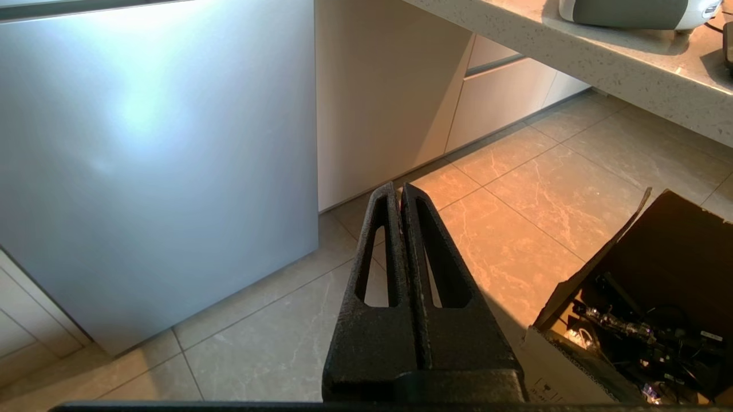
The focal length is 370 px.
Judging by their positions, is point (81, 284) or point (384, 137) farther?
point (384, 137)

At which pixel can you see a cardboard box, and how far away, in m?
(647, 297), 1.091 m

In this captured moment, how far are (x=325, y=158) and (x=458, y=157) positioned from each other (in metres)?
0.759

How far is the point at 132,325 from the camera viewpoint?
889 millimetres

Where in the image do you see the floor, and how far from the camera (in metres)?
(516, 188), 1.487 metres

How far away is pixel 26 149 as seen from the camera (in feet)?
1.783

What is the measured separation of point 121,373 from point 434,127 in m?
1.176

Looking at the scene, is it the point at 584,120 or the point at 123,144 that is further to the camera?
the point at 584,120

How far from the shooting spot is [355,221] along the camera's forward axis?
129.7 cm

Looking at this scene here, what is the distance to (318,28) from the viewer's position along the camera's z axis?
0.800m

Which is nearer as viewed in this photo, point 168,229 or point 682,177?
point 168,229

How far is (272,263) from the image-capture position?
3.524 feet

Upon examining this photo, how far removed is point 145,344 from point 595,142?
1977 mm

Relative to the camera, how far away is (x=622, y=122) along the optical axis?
190.2 cm

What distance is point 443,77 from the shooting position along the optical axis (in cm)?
117.8

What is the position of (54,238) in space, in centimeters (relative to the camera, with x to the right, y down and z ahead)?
(-55.5, 5.9, 64.8)

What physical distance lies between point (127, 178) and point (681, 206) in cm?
125.1

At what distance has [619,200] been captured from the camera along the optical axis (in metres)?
1.471

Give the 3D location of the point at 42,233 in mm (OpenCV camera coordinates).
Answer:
(-559, 47, 629)
